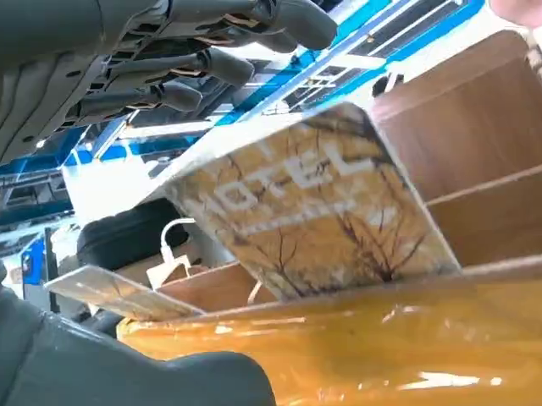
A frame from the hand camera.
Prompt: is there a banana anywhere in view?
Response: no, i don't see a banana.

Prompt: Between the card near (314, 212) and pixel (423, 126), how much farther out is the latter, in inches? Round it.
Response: 5 inches

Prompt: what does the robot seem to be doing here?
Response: handling or sorting printed cards

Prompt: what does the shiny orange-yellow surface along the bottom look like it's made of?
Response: it looks like glossy plastic, maybe tape or film.

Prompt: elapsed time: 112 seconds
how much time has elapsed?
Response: 112 seconds have elapsed.

